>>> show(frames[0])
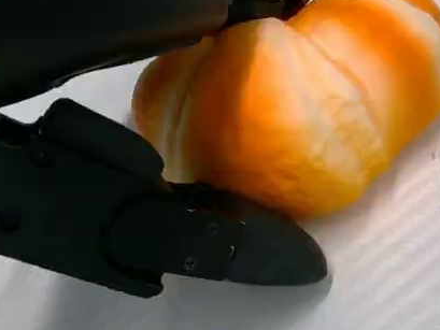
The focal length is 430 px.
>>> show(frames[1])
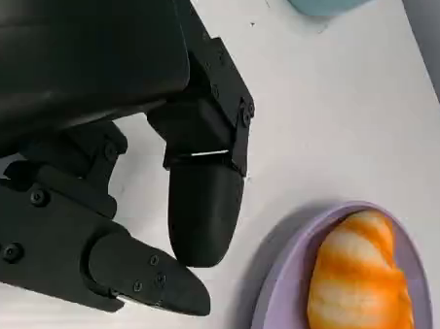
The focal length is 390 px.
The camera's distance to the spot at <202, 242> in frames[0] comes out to 9.4 cm.
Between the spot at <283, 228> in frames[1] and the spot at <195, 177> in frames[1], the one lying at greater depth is the spot at <283, 228> in frames[1].
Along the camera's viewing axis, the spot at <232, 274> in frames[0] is 10.0 cm out.
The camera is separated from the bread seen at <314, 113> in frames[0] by 10.3 cm.
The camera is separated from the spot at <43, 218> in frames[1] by 8.1 cm.
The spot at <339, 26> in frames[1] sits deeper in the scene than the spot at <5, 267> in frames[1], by 24.9 cm.
